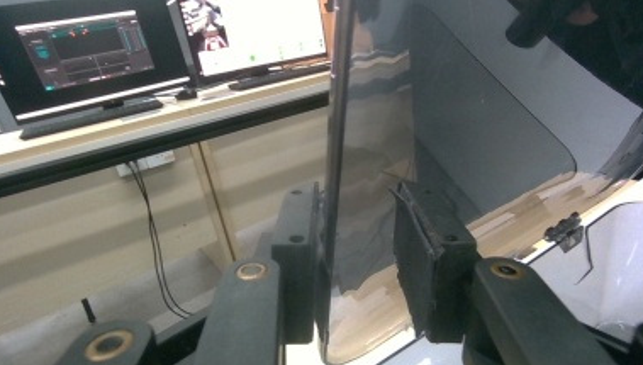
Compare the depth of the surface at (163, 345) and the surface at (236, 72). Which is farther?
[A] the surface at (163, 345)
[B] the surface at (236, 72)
B
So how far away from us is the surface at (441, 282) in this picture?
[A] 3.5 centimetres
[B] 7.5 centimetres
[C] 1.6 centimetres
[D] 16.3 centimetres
B
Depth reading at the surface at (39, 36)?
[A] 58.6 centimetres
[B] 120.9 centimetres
B
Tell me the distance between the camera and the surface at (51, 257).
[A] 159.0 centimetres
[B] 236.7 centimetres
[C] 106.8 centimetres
C
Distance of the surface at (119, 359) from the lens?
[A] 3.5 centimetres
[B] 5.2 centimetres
B
